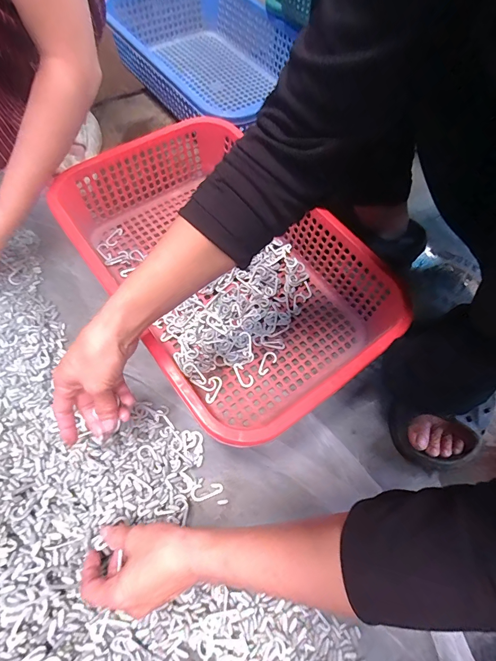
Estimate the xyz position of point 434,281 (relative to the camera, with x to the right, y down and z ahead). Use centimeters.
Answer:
(30.7, -8.1, 58.1)

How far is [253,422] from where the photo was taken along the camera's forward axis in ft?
1.497

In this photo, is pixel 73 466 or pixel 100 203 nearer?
pixel 73 466

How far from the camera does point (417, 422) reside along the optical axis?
0.437m

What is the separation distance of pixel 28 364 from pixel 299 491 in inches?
14.49

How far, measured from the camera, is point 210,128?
580mm

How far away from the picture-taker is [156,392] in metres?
0.462

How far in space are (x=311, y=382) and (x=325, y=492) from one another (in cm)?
13.9

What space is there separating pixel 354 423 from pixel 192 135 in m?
0.504

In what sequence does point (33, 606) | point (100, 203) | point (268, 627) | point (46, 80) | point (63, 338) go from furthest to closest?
point (100, 203), point (63, 338), point (46, 80), point (268, 627), point (33, 606)

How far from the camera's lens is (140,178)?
566 mm

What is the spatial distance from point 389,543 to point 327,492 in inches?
7.90

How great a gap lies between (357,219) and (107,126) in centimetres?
52.1

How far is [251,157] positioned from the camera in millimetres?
283

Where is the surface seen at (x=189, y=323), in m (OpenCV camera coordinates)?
(-0.082, -0.009, 0.501)

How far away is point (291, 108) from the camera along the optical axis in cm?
25.8

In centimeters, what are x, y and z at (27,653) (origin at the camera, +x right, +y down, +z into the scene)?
(-19.3, 28.2, 30.8)

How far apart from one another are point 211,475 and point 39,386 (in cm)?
23.8

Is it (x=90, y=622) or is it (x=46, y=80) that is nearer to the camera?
(x=90, y=622)

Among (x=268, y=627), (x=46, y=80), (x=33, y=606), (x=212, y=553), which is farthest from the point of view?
(x=46, y=80)

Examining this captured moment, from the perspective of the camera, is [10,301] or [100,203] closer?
[10,301]

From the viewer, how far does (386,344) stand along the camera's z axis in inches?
15.85

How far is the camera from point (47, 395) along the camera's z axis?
1.429 ft
